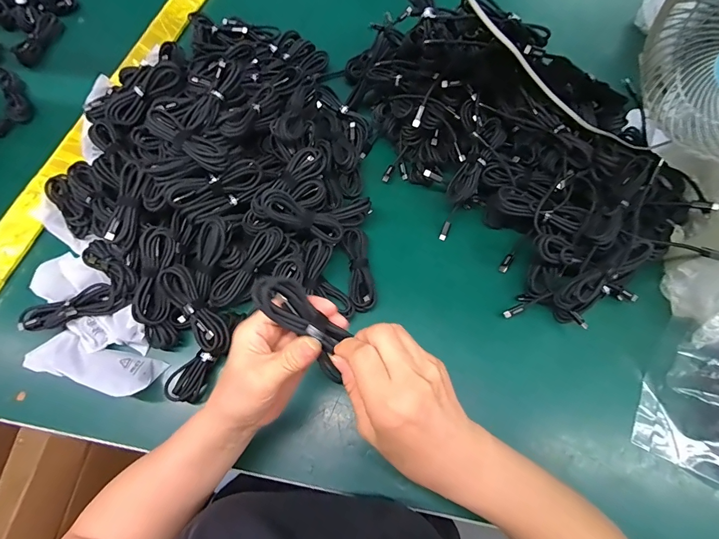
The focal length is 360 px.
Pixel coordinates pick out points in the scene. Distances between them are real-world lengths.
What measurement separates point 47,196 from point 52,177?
28 mm

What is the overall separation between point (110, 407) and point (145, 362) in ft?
0.281

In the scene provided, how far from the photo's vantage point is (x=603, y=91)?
454mm

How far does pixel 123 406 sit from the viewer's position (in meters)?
0.443

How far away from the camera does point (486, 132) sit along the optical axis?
0.474 m

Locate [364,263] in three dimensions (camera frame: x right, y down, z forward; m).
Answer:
(0.007, -0.008, 0.467)

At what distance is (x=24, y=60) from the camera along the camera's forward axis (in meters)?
0.635

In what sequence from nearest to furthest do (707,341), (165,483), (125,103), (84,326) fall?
(165,483) < (707,341) < (84,326) < (125,103)

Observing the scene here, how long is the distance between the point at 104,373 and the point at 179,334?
0.279 ft

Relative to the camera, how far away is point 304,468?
39.3cm

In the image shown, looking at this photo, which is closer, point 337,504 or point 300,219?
point 337,504

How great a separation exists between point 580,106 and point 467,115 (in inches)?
5.17

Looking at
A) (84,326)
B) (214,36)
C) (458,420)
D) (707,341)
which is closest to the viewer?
(458,420)

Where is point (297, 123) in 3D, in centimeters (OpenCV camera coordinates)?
(-7.9, -18.7, 46.3)

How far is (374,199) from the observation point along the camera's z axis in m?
0.556

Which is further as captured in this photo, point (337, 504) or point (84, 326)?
point (84, 326)

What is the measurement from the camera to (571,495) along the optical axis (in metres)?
0.279

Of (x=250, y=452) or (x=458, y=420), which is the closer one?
(x=458, y=420)

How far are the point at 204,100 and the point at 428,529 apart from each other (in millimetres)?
516

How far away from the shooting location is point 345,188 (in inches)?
20.63

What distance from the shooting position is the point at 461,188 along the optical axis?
1.542 feet

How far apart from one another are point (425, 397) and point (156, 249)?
1.158 feet

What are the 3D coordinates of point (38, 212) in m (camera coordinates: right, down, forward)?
(-0.437, -0.078, 0.494)
